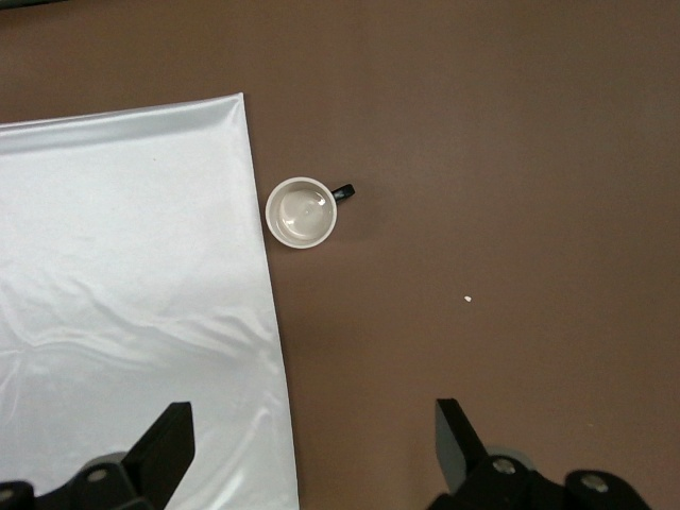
The real-world distance between the surface at (164, 146) and the surface at (135, 289) is approximately 22.9 cm.
The depth of the surface at (54, 342) is 65.6 cm.
Along the camera's viewing axis, the surface at (225, 100) is 61.8 cm out.
The camera sees the surface at (135, 289) at a depth of 64.9 cm.
